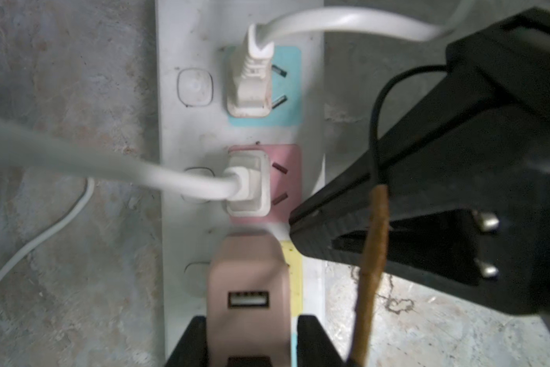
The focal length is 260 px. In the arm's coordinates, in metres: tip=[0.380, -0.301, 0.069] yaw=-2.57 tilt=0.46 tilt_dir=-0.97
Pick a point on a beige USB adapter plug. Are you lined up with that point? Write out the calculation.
Beige USB adapter plug: at (248, 265)
Spot straight below the gripper: (255, 326)
Error right in the picture: about -0.002 m
Error up in the picture: about 0.025 m
Picture right, in the arm's axes = (cos(yaw), sin(yaw)) = (cos(-2.57), sin(-2.57)) = (-0.841, -0.541)
Picture up, in the arm's axes = (-sin(yaw), cos(yaw)) = (0.541, -0.841)
Move = error right * picture right + error up * picture up = -0.002 * (-0.841, -0.541) + 0.025 * (0.541, -0.841) = (0.015, -0.020) m
New position = tip + move = (0.380, -0.301) + (0.015, -0.020) = (0.395, -0.321) m
Distance to move = sqrt(0.015^2 + (-0.020)^2) = 0.025 m
Lined up (within 0.02 m)? 0.025 >= 0.02, so no
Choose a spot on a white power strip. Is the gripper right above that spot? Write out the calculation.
White power strip: at (200, 22)
Spot straight below the gripper: (255, 326)
Error right in the picture: about -0.025 m
Error up in the picture: about 0.116 m
Picture right, in the arm's axes = (cos(yaw), sin(yaw)) = (cos(-2.57), sin(-2.57)) = (-0.841, -0.541)
Picture up, in the arm's axes = (-sin(yaw), cos(yaw)) = (0.541, -0.841)
Move = error right * picture right + error up * picture up = -0.025 * (-0.841, -0.541) + 0.116 * (0.541, -0.841) = (0.084, -0.084) m
New position = tip + move = (0.380, -0.301) + (0.084, -0.084) = (0.464, -0.385) m
Distance to move = sqrt(0.084^2 + (-0.084)^2) = 0.119 m
Lined up (within 0.02 m)? 0.119 >= 0.02, so no
